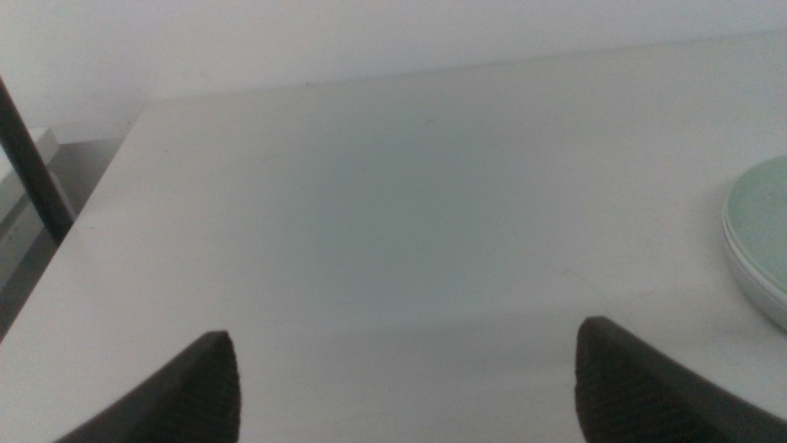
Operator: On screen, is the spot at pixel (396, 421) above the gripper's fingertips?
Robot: nope
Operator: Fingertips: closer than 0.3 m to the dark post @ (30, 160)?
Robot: nope
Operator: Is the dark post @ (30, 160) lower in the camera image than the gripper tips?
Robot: nope
